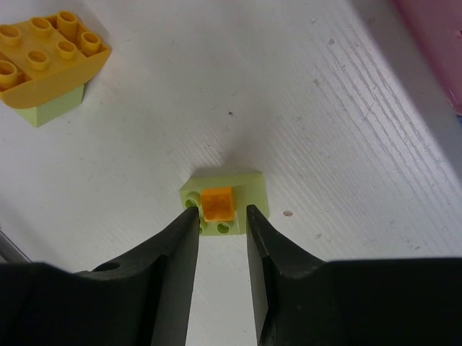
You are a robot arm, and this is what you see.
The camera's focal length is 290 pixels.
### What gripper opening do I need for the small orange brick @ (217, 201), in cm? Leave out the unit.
1.7

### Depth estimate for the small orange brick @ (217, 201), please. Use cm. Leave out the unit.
15.1

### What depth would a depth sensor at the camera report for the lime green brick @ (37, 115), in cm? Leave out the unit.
14.9

